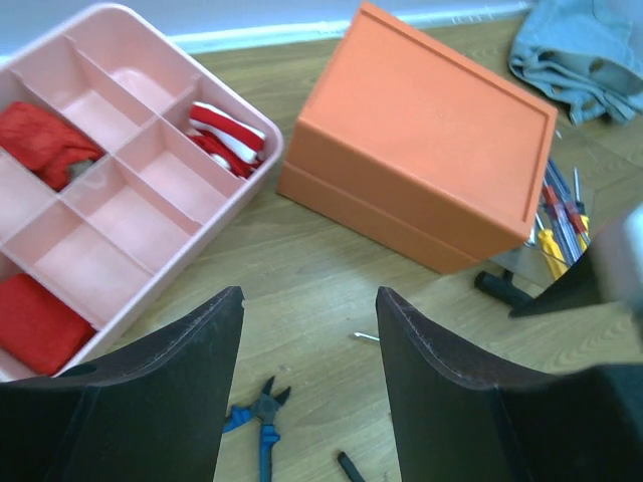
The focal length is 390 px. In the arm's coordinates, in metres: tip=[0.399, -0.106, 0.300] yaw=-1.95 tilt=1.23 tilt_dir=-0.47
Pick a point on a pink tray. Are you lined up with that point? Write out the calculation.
Pink tray: pixel (131, 216)
Going straight down, the gripper lands at: (252, 353)
Offset right in the picture ≈ -0.136 m
Offset up in the picture ≈ 0.138 m
Picture right, in the arm's axes = (cos(yaw), sin(yaw)) = (cos(-1.95), sin(-1.95)) = (-0.370, -0.929)
Picture up, in the arm's axes = (-sin(yaw), cos(yaw)) = (0.929, -0.370)
Move = offset right * picture right + offset up * picture up = -0.136 * (-0.370, -0.929) + 0.138 * (0.929, -0.370) = (0.179, 0.075) m
Target = tip + move = (0.399, -0.106) + (0.179, 0.075) = (0.578, -0.031) m
Distance to move = sqrt(0.179^2 + 0.075^2) = 0.194 m
Lined up (within 0.02 m)? 0.194 >= 0.02, so no
